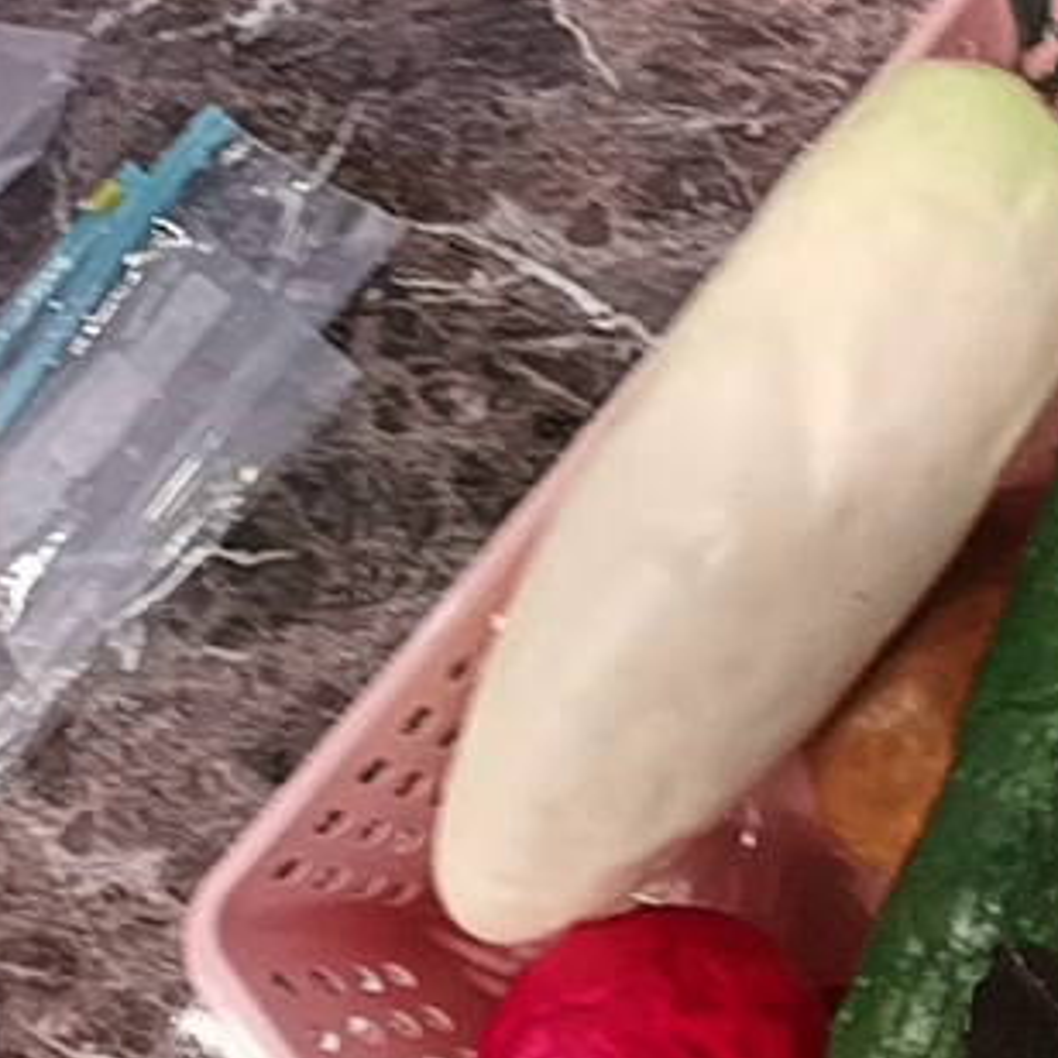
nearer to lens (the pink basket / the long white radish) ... The long white radish.
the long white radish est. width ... 2.4 inches.
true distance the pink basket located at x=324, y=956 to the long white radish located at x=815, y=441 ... 6.4 inches.
